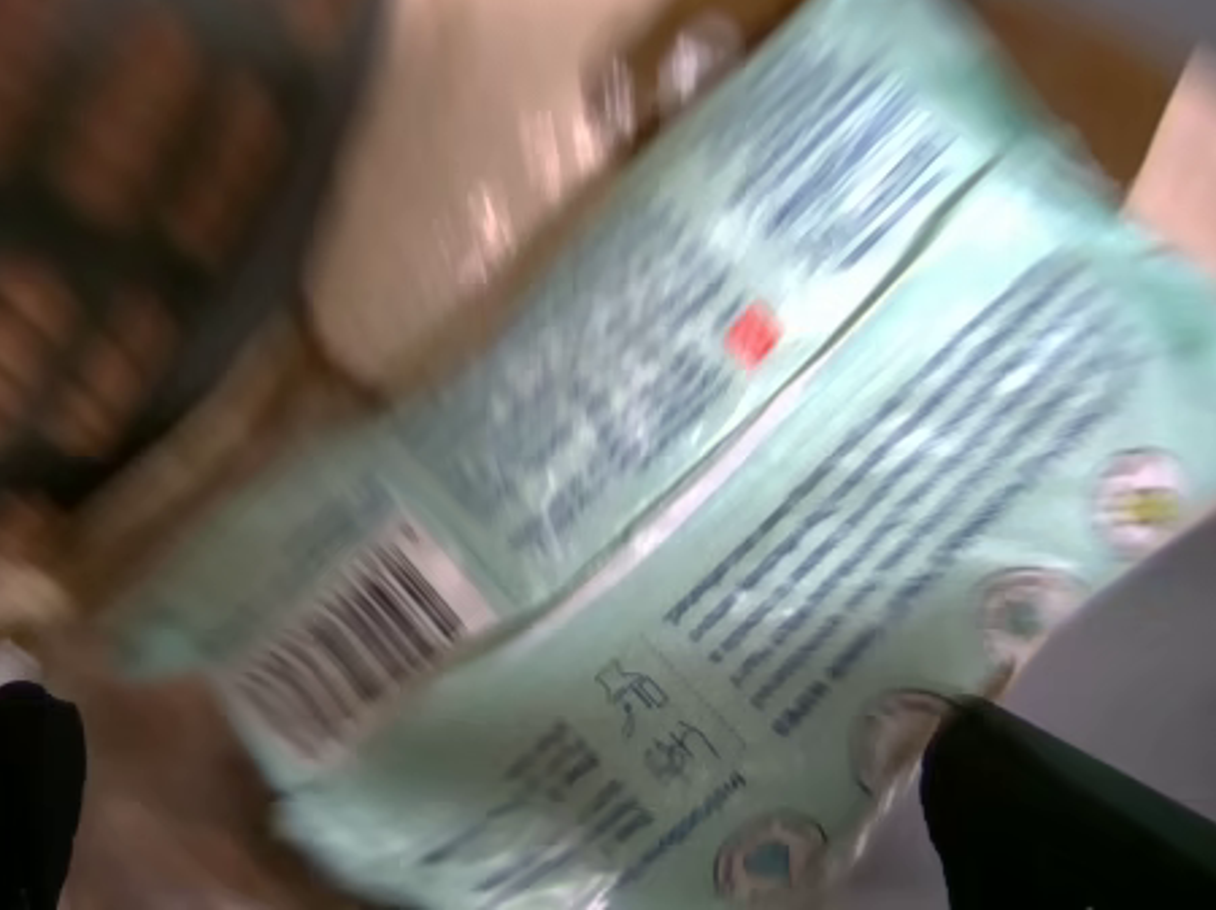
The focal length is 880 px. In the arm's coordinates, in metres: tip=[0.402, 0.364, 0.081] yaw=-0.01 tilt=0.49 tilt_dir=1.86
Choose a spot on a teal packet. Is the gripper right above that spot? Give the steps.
Teal packet: pixel (752, 506)
Where the gripper would land: (485, 729)
Offset right in the image ≈ 0.029 m
Offset up in the image ≈ 0.025 m
Image right, in the arm's axes = (cos(yaw), sin(yaw)) = (cos(-0.01), sin(-0.01)) = (1.000, -0.010)
Image up, in the arm's axes = (-sin(yaw), cos(yaw)) = (0.010, 1.000)
Move = offset right * image right + offset up * image up = 0.029 * (1.000, -0.010) + 0.025 * (0.010, 1.000) = (0.029, 0.025) m
New position = tip + move = (0.402, 0.364) + (0.029, 0.025) = (0.431, 0.389) m
Length of the move = sqrt(0.029^2 + 0.025^2) = 0.038 m
Lined up (within 0.02 m)? 0.038 >= 0.02, so no
